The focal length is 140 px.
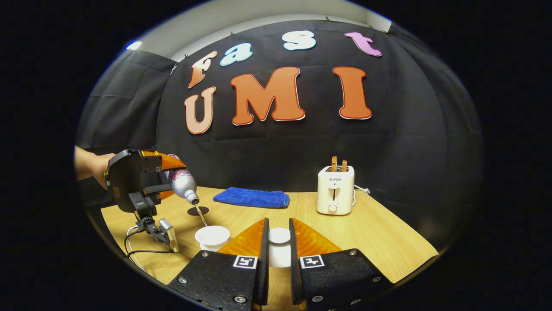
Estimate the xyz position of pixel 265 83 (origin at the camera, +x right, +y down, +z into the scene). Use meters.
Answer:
(-0.061, -0.439, 0.603)

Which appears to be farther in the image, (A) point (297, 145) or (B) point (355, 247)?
(A) point (297, 145)

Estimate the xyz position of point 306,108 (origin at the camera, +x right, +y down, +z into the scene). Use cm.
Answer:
(13.1, -25.8, 56.9)

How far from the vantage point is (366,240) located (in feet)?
0.77

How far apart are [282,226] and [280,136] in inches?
17.31

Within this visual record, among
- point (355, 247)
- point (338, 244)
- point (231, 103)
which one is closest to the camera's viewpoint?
point (355, 247)

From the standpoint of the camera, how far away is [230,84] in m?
0.67

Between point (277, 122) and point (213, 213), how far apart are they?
53.5 cm

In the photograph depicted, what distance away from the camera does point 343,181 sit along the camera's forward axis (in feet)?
1.24

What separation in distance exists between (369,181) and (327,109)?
0.43 m

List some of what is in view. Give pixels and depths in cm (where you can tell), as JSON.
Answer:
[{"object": "small bright light", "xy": [133, 45]}, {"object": "fragile lid", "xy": [279, 235], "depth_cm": 11.7}, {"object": "teacup", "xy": [211, 236]}, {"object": "bench", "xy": [366, 233], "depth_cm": 26.5}]

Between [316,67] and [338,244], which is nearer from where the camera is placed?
[338,244]

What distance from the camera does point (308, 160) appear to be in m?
0.63

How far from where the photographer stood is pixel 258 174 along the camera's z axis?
0.71 metres

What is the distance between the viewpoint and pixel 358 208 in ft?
1.35

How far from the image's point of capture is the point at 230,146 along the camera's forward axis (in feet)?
2.37

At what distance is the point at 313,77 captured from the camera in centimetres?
52.1

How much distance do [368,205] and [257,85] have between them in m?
0.80
